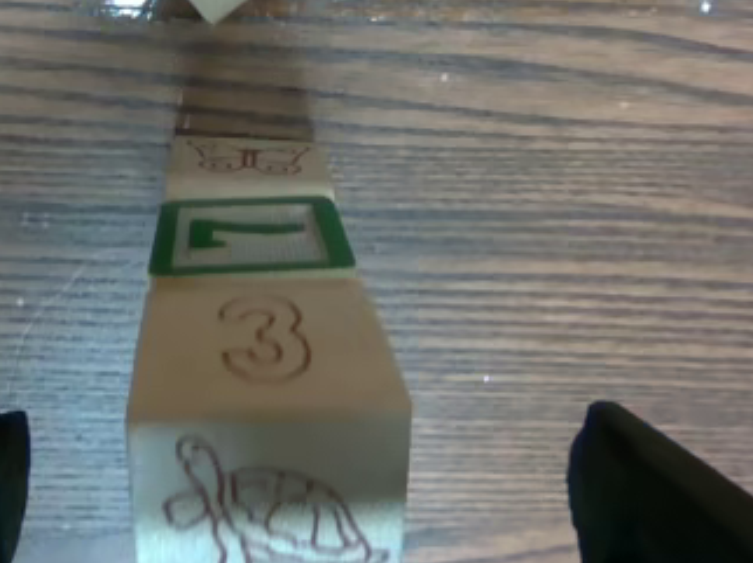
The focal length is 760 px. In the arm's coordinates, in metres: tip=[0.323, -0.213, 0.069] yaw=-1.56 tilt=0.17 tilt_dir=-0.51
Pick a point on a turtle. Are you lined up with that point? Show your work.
Turtle: at (281, 522)
Going straight down, the gripper lands at: (264, 445)
Gap right in the picture ~ 0.001 m
Gap up in the picture ~ 0.001 m
Picture right, in the arm's axes = (cos(yaw), sin(yaw)) = (cos(-1.56), sin(-1.56)) = (0.011, -1.000)
Picture up, in the arm's axes = (-sin(yaw), cos(yaw)) = (1.000, 0.011)
Move = gap right * picture right + gap up * picture up = 0.001 * (0.011, -1.000) + 0.001 * (1.000, 0.011) = (0.001, -0.001) m
Goal = tip + move = (0.323, -0.213) + (0.001, -0.001) = (0.324, -0.214) m
Distance to move = sqrt(0.001**2 + (-0.001)**2) = 0.001 m
Lined up (within 0.02 m)? 0.001 < 0.02, so yes
